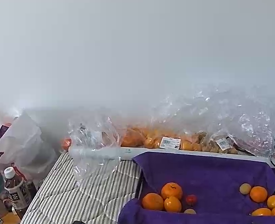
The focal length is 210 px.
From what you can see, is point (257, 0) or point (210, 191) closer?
point (210, 191)

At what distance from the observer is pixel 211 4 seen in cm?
56.0

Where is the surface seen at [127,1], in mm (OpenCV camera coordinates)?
(-41, -347, 581)

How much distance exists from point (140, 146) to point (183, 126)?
0.15m

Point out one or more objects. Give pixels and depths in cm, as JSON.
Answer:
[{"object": "tray", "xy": [203, 219], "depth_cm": 30.8}]

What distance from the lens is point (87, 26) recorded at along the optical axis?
0.61 metres

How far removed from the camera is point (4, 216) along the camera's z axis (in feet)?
1.76

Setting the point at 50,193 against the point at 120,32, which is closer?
the point at 50,193

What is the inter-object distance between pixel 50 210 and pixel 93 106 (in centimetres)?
38.2

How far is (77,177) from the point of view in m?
0.44

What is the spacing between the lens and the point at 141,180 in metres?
0.43

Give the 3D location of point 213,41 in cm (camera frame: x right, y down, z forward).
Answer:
(22.4, -23.4, 59.4)

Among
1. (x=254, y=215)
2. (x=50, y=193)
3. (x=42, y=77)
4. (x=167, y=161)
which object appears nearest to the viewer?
(x=254, y=215)

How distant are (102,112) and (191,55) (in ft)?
1.12

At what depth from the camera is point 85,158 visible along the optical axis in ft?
1.54

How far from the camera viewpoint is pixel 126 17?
0.60m

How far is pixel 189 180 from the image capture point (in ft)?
1.47

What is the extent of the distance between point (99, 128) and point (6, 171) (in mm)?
275
